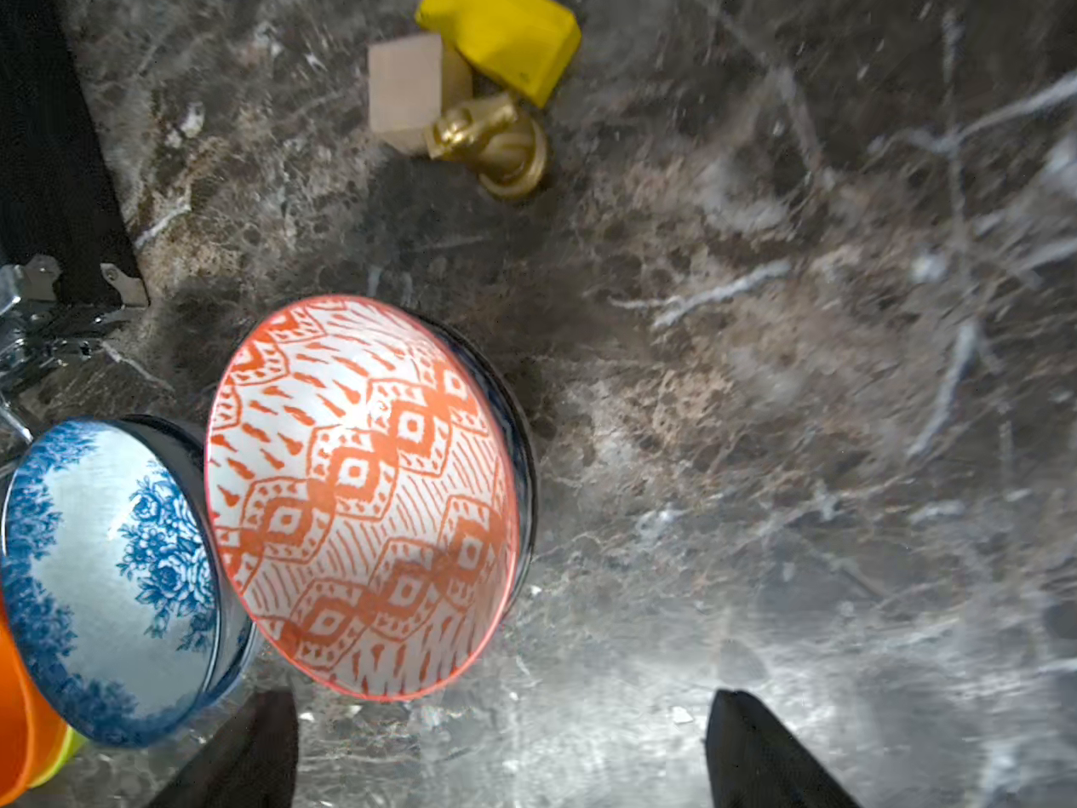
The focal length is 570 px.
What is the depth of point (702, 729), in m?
0.215
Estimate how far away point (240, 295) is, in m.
0.281
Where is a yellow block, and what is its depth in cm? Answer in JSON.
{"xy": [505, 25], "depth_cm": 21.1}
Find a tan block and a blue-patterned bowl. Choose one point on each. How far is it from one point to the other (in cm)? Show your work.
Tan block: pixel (420, 79), depth ≈ 20.8 cm
Blue-patterned bowl: pixel (107, 565), depth ≈ 25.7 cm
Offset in the image plane ≈ 23.1 cm
Depth offset = 25.7 - 20.8 = 4.9 cm
Total distance = sqrt(offset in the image plane^2 + depth offset^2) = sqrt(23.1^2 + 4.9^2) = 23.6 cm
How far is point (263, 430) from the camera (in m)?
0.204
